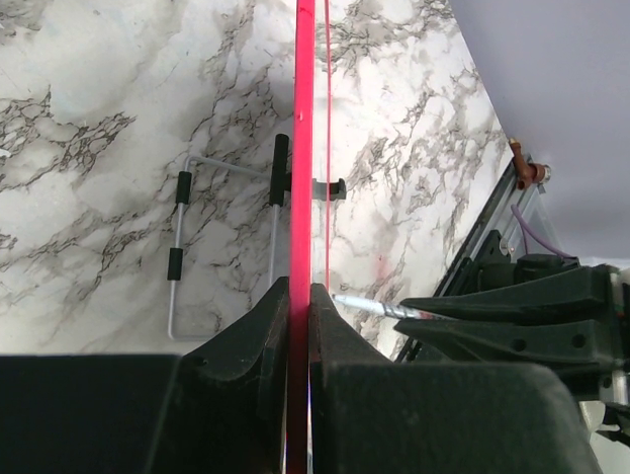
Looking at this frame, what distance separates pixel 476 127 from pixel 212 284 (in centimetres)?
52.7

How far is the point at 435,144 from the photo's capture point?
0.576 metres

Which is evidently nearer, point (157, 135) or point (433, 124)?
point (157, 135)

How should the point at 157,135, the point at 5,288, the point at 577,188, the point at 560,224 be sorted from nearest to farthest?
the point at 5,288 < the point at 157,135 < the point at 577,188 < the point at 560,224

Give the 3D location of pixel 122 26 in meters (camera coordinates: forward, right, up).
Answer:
(0.312, -0.152, 0.166)

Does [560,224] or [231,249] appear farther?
[560,224]

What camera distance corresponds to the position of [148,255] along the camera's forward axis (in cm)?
30.9

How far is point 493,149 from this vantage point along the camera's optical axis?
0.687 meters

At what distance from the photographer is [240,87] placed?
37.6cm

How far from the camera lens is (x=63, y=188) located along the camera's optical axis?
0.277 m

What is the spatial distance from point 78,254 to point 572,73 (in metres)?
0.730

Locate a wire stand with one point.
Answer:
[176, 262]

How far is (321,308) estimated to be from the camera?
0.365ft

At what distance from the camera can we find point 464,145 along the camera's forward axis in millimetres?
628

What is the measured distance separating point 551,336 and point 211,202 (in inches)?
10.69

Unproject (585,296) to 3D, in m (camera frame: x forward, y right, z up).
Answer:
(0.214, 0.148, -0.032)

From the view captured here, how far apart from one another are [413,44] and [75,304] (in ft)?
1.738

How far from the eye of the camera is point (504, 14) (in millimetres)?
629
